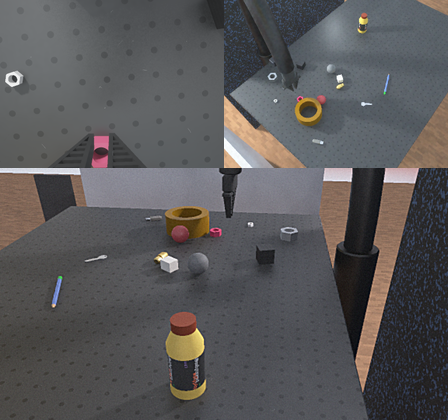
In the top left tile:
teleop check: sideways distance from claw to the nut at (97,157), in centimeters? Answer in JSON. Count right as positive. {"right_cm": -0.8}
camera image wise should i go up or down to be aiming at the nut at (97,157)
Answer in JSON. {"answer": "down"}
